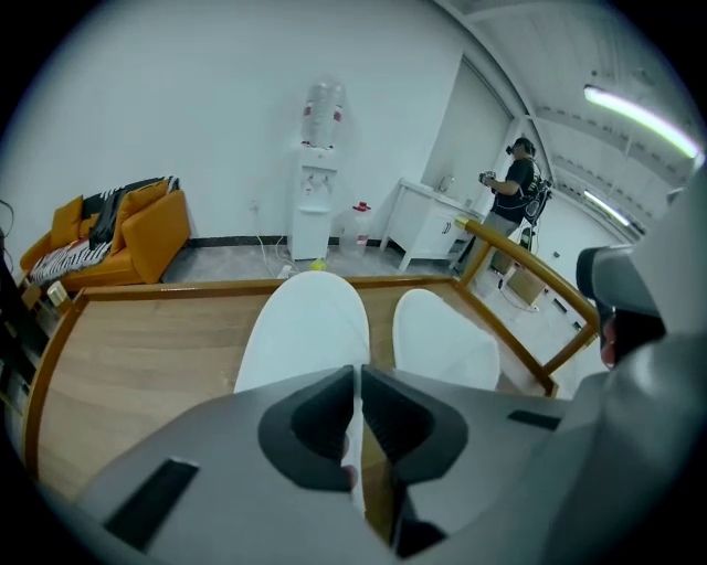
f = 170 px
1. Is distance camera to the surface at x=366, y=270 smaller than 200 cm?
yes
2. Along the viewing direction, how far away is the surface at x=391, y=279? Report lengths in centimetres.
Roughly 25.5 cm.
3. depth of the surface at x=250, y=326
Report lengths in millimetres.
142 mm.
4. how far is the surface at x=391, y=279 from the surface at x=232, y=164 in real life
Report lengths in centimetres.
Somewhere around 141.3 cm.
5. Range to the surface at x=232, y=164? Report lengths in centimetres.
The camera is 88.2 cm from the surface at x=232, y=164.
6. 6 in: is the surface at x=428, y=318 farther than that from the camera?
yes
